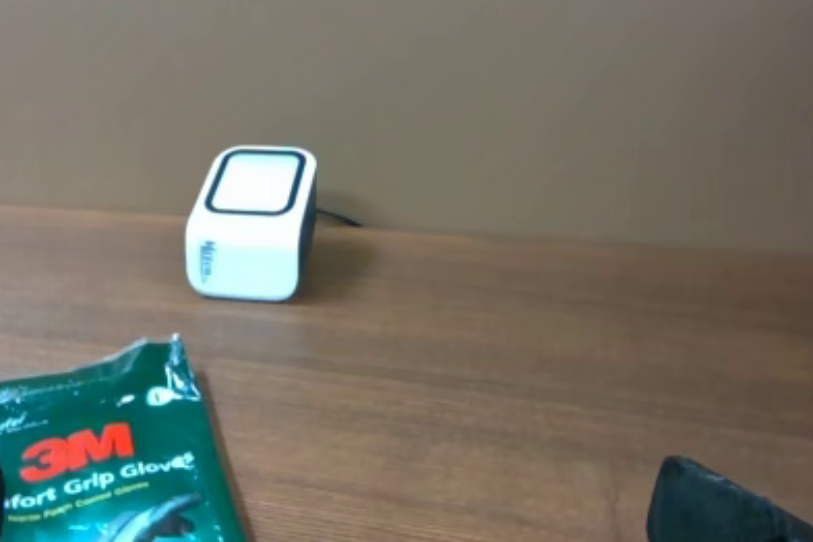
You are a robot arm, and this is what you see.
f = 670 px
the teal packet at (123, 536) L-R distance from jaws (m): left: 0.091
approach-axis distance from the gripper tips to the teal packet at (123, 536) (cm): 14.1
